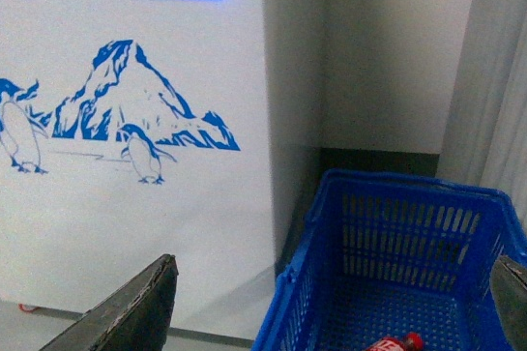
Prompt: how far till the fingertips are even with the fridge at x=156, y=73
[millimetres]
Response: 340 mm

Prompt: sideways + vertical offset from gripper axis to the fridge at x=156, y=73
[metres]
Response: left 0.163 m, down 0.034 m

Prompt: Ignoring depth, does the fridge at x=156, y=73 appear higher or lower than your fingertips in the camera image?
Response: higher

